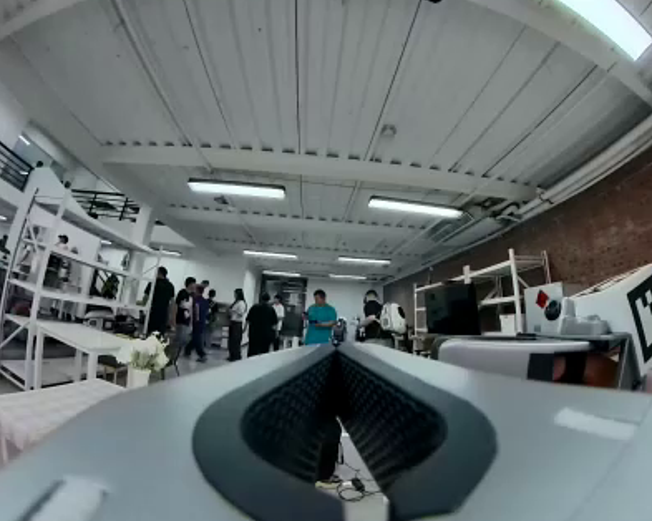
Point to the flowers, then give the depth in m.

<148, 354>, 0.77 metres

